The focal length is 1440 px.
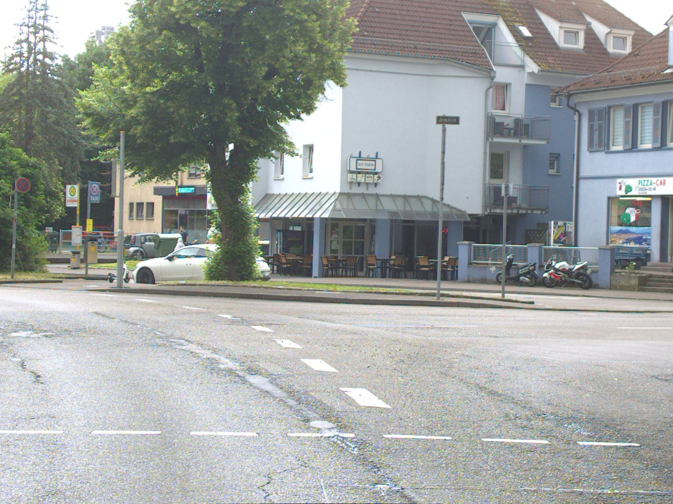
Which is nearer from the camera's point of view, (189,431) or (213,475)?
(213,475)

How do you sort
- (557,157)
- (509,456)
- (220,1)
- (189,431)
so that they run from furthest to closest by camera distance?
(557,157)
(220,1)
(189,431)
(509,456)

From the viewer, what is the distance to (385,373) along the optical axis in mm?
15629

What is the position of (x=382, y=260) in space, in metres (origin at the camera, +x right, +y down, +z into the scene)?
(1.77, 0.32, 55.29)

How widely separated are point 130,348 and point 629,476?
31.6ft

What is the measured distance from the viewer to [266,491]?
8.24 m

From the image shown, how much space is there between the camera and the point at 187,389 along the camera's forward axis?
44.3ft

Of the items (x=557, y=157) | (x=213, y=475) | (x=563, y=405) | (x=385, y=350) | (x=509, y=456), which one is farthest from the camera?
(x=557, y=157)

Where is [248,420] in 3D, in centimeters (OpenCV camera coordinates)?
(-69, 131, 1128)

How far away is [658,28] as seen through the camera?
65.9 m

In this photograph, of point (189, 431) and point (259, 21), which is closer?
point (189, 431)

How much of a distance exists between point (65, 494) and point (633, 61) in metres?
57.6

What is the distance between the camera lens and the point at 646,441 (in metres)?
11.0

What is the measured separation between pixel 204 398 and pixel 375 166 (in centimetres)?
4420

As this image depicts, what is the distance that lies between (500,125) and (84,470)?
5060 cm

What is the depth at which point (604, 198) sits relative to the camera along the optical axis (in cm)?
5413

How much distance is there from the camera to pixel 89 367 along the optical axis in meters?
15.4

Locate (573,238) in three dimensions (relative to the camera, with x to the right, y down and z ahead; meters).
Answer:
(8.80, -0.48, 53.54)

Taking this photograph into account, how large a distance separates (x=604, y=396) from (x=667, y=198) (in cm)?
3799

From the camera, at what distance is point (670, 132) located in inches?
1996

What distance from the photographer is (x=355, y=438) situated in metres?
10.5

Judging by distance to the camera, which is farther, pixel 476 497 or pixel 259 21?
pixel 259 21

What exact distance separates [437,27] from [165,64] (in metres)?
25.4
